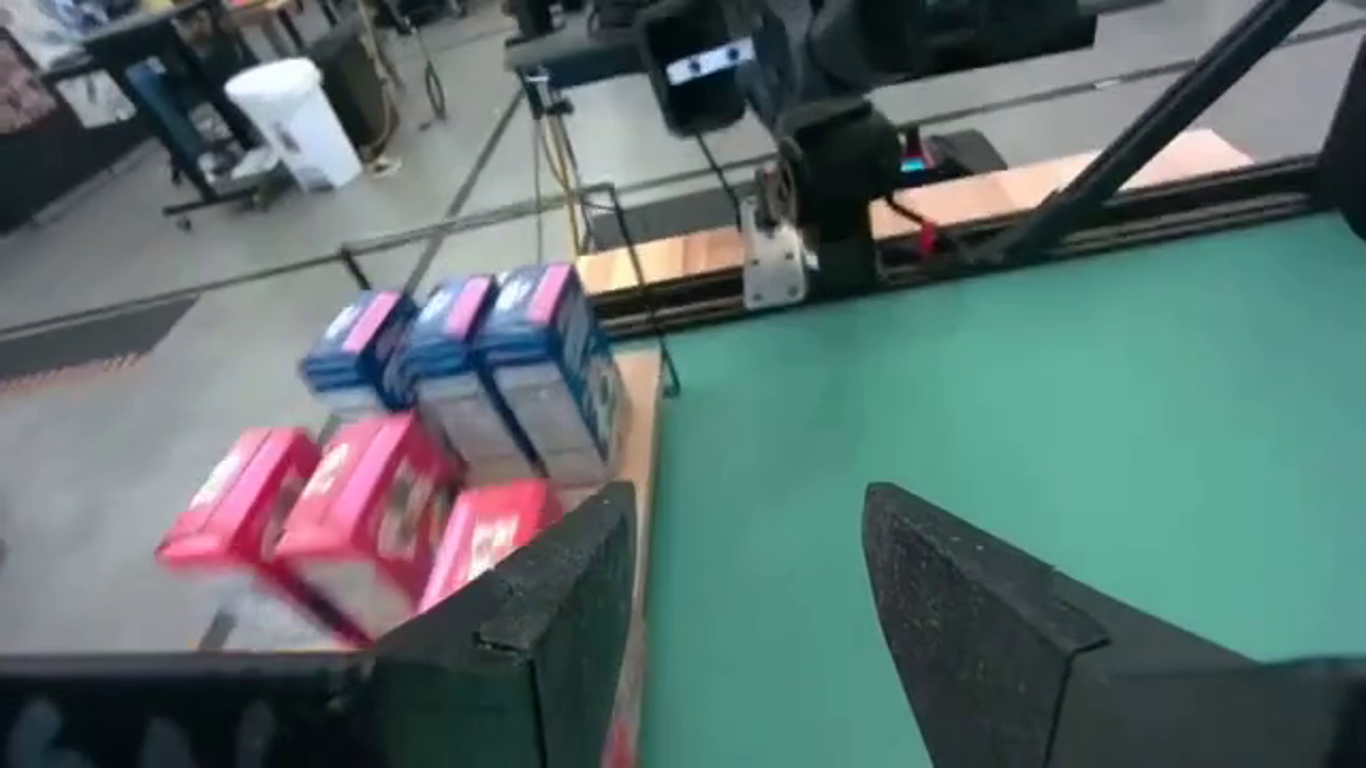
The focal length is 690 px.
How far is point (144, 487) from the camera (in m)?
2.107
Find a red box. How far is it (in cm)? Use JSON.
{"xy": [368, 519], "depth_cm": 29.1}
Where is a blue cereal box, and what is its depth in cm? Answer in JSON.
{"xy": [543, 342], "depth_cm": 35.7}
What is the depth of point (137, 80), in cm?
335.0
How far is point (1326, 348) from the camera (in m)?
0.422
